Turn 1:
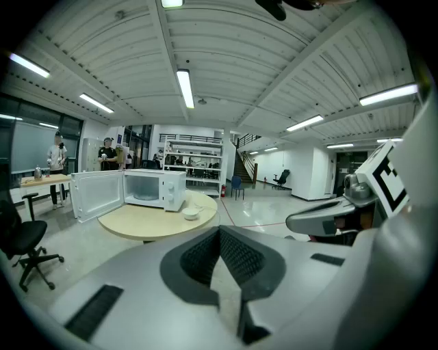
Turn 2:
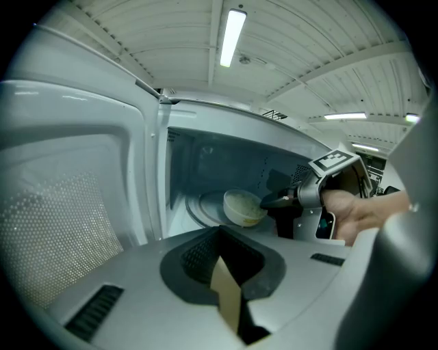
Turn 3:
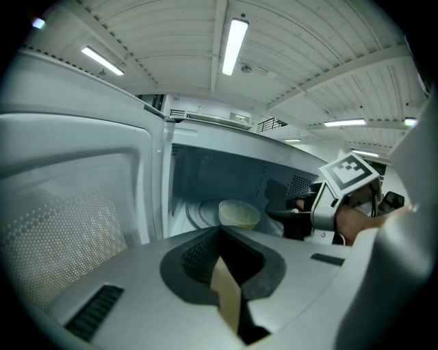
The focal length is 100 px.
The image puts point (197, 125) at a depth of 13 centimeters.
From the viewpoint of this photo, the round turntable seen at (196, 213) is 28 centimeters away.
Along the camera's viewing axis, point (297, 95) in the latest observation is 177 centimeters out.
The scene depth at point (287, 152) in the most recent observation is 15 centimeters.
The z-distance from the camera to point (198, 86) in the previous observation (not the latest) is 261 centimeters.
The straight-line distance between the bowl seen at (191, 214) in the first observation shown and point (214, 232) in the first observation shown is 52 centimeters.
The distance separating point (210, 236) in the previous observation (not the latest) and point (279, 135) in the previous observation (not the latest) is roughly 16 centimeters.
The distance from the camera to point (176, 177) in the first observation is 62 centimeters.
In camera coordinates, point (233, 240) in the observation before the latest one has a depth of 8 centimeters.
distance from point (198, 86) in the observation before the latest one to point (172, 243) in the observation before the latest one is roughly 388 centimeters
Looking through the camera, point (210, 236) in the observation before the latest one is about 9 centimeters away.
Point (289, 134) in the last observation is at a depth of 476 centimeters.
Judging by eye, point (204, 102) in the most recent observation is 434 centimeters from the camera.
